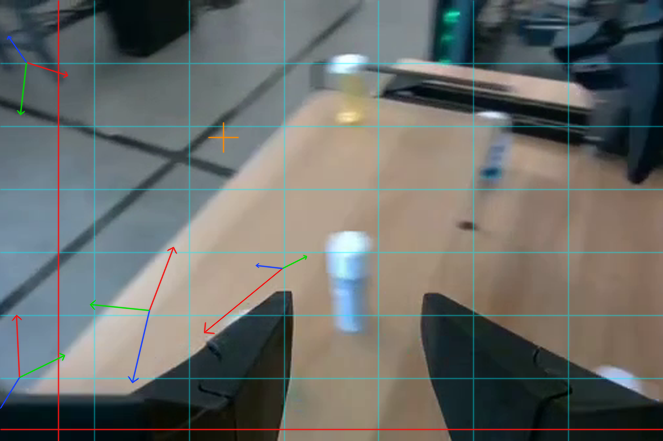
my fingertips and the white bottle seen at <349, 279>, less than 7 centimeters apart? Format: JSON {"result": false}
